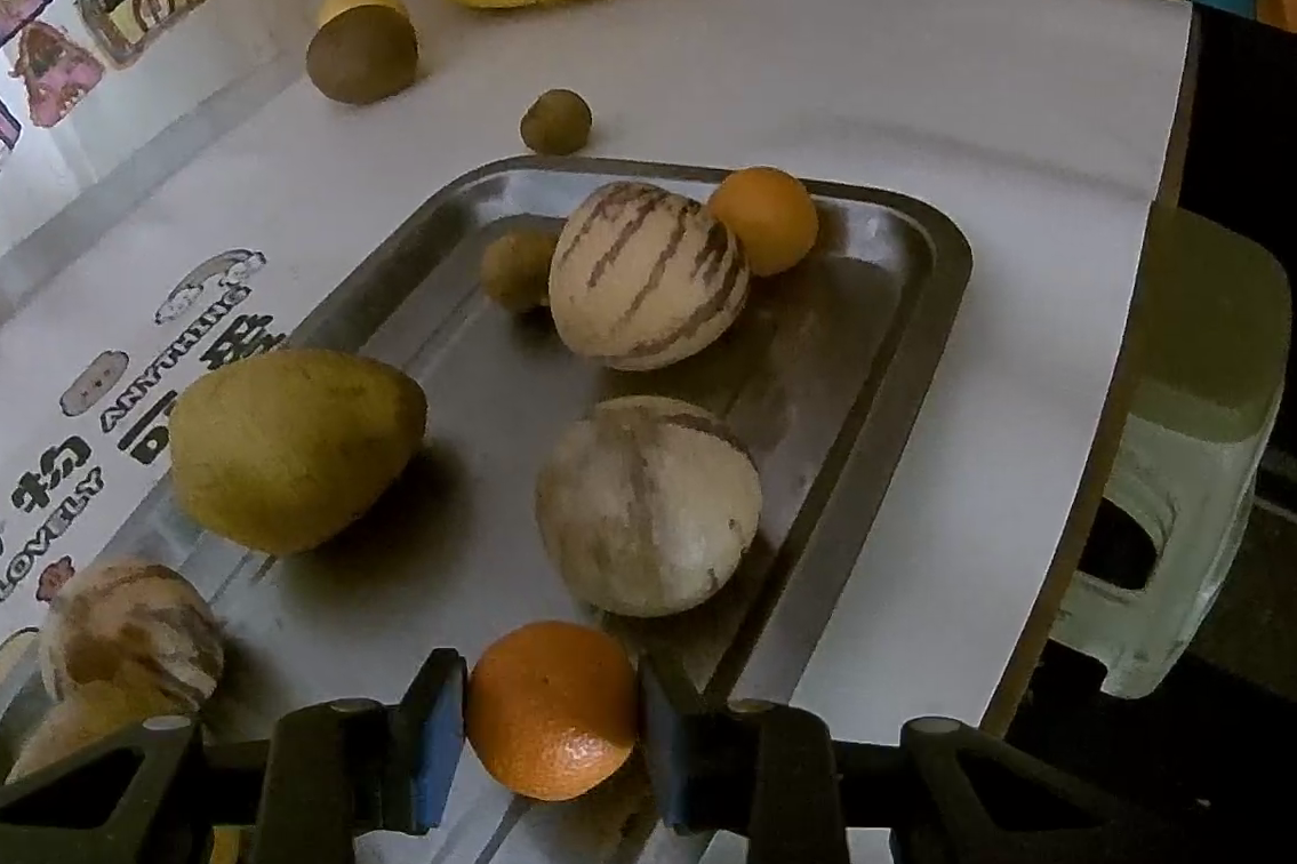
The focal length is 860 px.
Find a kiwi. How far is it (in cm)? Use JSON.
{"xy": [362, 54], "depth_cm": 40.9}
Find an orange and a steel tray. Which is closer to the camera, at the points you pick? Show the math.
Orange: pixel (554, 709), depth ≈ 12.9 cm
Steel tray: pixel (909, 366), depth ≈ 19.4 cm
Compare the depths: 12.9 < 19.4
Closer to the camera: orange
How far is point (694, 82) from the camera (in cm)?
34.7
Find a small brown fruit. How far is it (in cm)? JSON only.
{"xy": [557, 122], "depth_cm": 32.3}
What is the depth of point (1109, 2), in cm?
31.6
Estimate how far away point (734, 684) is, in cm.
16.4
